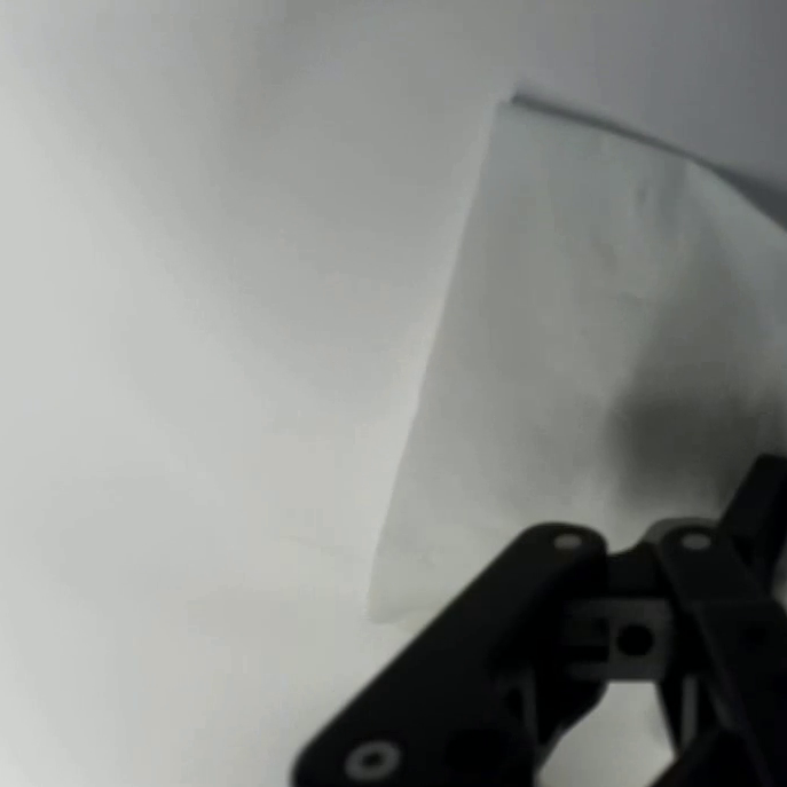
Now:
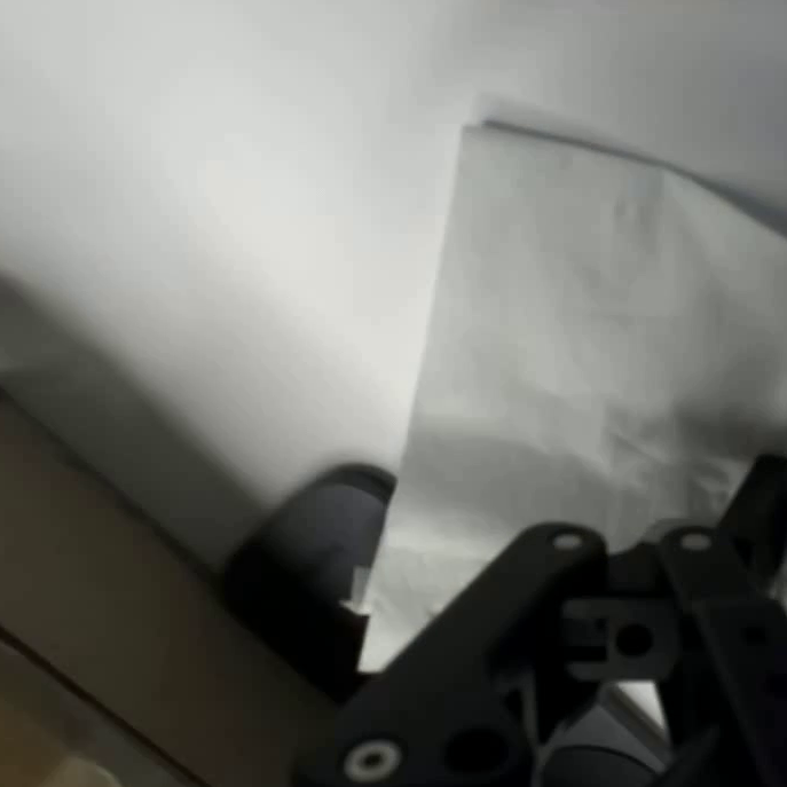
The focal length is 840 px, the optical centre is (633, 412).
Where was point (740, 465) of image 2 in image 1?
moved
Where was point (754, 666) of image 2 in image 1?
on the gripper
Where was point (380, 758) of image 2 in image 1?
on the gripper
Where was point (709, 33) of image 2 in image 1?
out of view
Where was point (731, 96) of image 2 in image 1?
out of view
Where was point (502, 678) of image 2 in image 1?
on the gripper
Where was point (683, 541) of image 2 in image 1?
on the gripper
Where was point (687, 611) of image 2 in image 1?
on the gripper
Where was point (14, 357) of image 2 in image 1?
out of view
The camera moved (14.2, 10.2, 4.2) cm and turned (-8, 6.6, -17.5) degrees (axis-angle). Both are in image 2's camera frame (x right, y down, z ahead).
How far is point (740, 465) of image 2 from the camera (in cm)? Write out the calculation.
In image 1: it moved, so can't triangulate
Depth: about 16.3 cm
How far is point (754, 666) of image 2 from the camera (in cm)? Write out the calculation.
In image 1: it moves with the camera, so can't triangulate
Depth: about 9.2 cm
